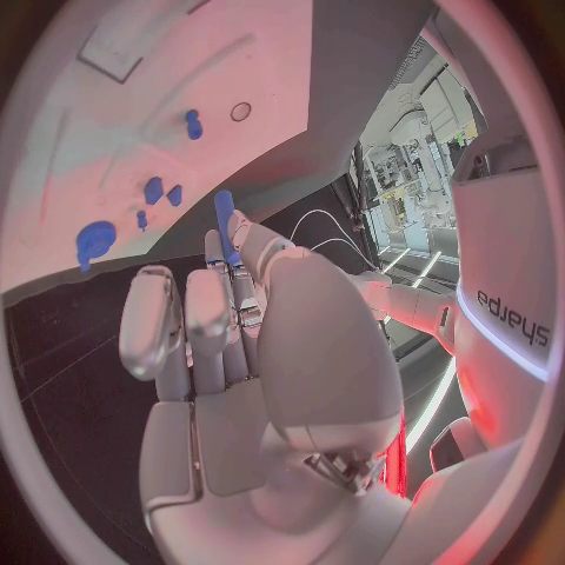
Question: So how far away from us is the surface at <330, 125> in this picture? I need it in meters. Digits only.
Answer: 0.218

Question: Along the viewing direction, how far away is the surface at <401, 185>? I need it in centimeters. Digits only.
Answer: 215.5

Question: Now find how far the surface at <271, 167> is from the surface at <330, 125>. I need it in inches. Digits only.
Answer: 5.1

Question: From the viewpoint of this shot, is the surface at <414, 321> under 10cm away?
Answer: no

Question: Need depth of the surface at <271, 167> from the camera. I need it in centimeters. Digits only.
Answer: 28.3

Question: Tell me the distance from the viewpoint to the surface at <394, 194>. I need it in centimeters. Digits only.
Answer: 226.8

